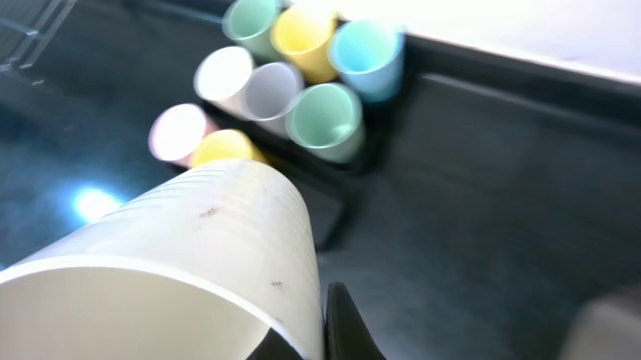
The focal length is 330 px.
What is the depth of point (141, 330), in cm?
11.0
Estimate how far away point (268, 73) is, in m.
0.374
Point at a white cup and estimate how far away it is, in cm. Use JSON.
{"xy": [223, 73], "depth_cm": 39.4}
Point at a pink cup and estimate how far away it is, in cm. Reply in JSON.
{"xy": [183, 125], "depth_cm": 39.6}
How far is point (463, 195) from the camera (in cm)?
35.2
